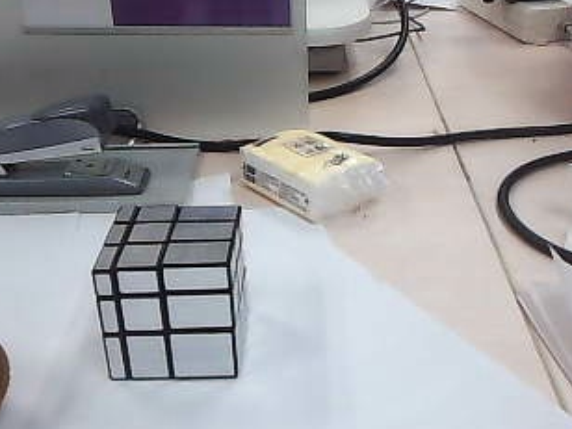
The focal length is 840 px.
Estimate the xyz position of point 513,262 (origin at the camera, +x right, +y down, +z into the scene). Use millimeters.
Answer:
(123, 26, 452)

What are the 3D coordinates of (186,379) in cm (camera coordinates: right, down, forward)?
(-4.4, 7.3, 37.4)

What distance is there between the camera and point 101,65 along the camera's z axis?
59.0cm

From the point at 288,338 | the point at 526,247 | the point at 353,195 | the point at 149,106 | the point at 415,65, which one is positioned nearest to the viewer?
the point at 288,338

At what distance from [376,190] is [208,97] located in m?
0.159

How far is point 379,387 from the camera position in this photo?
364 millimetres

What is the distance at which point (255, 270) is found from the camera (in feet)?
1.490

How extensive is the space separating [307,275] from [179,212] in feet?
0.285

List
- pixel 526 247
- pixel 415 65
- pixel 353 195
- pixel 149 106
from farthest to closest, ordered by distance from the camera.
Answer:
1. pixel 415 65
2. pixel 149 106
3. pixel 353 195
4. pixel 526 247

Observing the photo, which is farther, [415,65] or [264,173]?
[415,65]

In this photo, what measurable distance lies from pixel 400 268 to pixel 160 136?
0.767 ft

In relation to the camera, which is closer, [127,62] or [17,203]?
[17,203]

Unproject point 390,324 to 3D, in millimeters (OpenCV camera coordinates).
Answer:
(51, 53, 406)

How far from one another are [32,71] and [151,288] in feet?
0.986

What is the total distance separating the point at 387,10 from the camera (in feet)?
3.006

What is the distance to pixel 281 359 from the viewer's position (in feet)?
1.259

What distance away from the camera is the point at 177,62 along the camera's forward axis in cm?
58.6

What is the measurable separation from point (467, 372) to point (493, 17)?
57.7cm

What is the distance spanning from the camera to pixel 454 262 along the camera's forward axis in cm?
45.3

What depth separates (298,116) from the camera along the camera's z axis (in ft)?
1.997

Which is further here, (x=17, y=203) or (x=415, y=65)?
(x=415, y=65)

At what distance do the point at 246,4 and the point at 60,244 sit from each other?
7.95 inches

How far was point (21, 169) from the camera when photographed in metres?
0.539
